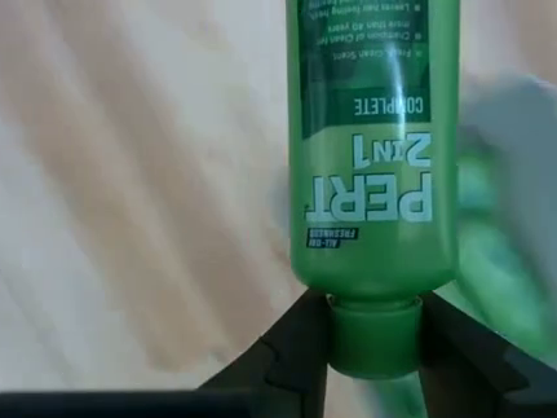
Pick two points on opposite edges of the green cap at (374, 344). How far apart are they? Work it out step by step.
Physical size ~ 1.6 cm
Endpoints: (374, 378), (375, 302)
Size in the image = sqrt((375 - 374)**2 + (378 - 302)**2) = 76 px
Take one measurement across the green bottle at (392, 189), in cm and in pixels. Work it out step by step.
Physical size ~ 3.3 cm
Endpoints: (291, 189), (455, 189)
Size in the image = 455 - 291 = 164 px
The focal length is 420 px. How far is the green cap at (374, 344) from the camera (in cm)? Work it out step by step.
Depth = focal length * physical size / size in the image = 420 * 1.6 / 76 = 8.8 cm
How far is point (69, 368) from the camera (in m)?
0.256
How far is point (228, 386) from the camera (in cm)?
6.0
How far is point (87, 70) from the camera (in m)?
0.249
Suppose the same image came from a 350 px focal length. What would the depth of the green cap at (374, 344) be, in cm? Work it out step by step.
Depth = focal length * physical size / size in the image = 350 * 1.6 / 76 = 7.4 cm
